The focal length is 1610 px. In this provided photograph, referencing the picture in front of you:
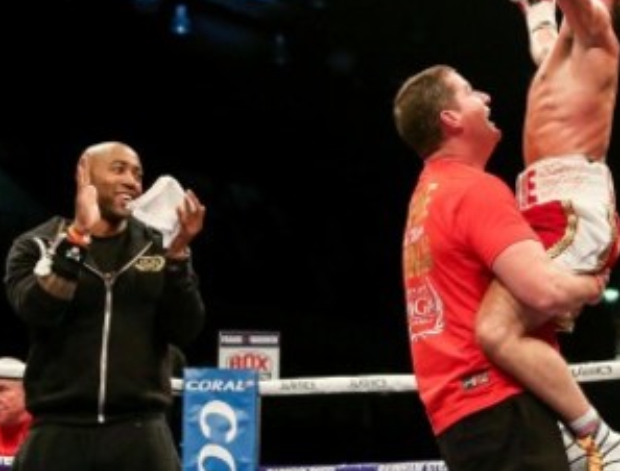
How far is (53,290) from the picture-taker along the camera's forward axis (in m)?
3.24

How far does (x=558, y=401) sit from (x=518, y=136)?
35.8 ft

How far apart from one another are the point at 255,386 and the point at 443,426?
1699 mm

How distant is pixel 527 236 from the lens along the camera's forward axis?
269 cm

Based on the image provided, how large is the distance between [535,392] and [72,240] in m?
1.06

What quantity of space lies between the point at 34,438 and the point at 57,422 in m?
0.06

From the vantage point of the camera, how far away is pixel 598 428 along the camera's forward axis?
2.75 meters

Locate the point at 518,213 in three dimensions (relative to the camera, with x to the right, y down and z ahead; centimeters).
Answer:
(36, -4, 273)

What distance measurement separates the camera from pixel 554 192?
2.90 meters

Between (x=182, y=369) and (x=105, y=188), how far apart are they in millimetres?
1023

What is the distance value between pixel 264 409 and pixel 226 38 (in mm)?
3376

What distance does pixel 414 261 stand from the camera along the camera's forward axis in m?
2.83

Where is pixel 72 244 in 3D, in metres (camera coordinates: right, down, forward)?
(-0.48, 0.02, 3.25)

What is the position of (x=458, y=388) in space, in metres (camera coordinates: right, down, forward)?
(0.25, 0.26, 2.73)

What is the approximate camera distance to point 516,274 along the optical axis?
2.64m

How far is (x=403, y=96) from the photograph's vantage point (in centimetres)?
292

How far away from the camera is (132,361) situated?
336cm

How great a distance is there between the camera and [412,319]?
2.85 metres
